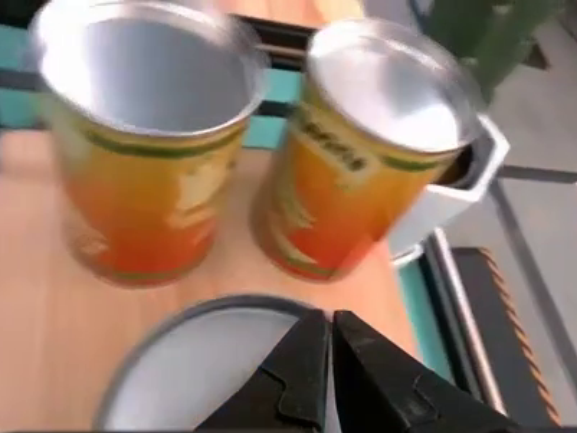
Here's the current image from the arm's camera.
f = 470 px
Work out how long the can @ (x=384, y=124) is. Give it in millimeters. A rough figure will do.
114 mm
Tell me how wide the can @ (x=384, y=124) is. Give it in millimeters. A rough figure will do.
58 mm
How far do you reckon the bare silver lid @ (x=393, y=81) is from the can @ (x=384, y=124) (millimeters)? A rough figure will do.
24 mm
The bare silver lid @ (x=393, y=81) is how far from the camera (millimeters)? A rough figure will do.
170 mm
